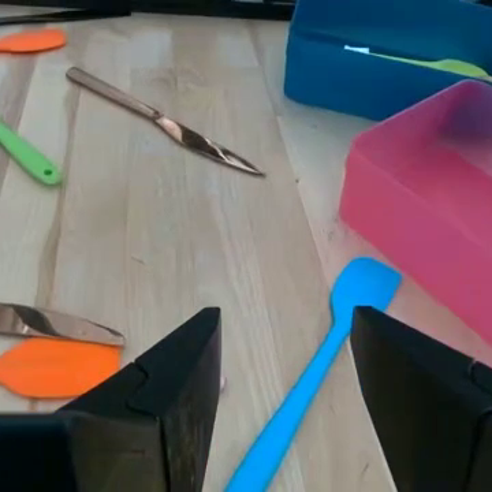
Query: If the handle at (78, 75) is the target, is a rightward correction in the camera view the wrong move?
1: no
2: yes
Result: 2: yes
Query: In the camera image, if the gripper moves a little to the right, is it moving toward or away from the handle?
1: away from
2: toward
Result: 1: away from
